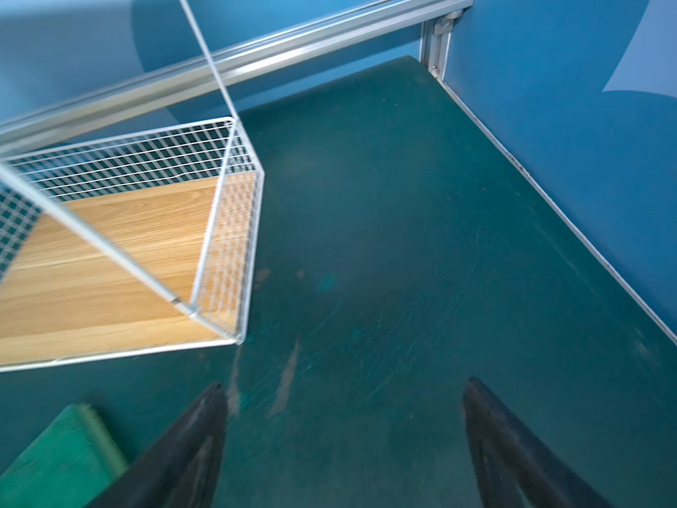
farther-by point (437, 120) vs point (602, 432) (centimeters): 16.9
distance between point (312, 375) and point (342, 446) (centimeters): 5.3
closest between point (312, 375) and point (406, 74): point (312, 375)
